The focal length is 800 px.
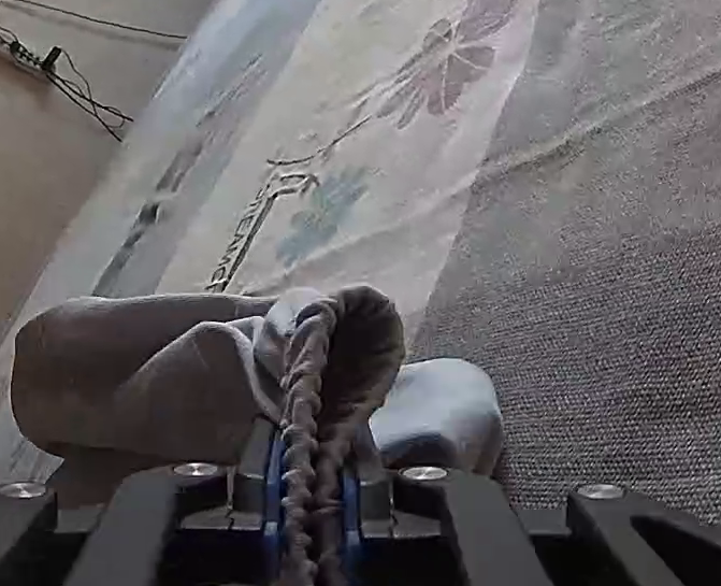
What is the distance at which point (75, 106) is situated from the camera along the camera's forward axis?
2.040 meters

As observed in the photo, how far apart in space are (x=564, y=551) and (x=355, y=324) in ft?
0.219

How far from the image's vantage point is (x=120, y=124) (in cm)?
210.5

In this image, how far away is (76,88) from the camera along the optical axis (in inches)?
80.47

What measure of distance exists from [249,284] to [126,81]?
1893 millimetres

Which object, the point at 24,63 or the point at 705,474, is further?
the point at 24,63

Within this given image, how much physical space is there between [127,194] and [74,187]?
1139 mm

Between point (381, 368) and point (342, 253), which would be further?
point (342, 253)

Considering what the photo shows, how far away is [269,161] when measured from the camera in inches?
21.45

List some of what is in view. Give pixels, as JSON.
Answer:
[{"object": "gathered elastic waistband", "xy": [311, 415]}]

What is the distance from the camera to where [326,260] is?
1.235ft

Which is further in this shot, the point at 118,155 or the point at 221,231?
the point at 118,155

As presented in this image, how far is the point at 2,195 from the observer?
189.4 cm

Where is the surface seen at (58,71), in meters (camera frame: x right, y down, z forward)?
(-0.822, -0.601, 2.020)

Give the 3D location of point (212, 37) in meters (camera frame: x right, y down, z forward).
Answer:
(-0.221, -0.384, 1.148)

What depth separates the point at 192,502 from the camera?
9.7 centimetres

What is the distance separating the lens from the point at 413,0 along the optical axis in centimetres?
49.1

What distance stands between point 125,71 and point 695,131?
2.150 meters
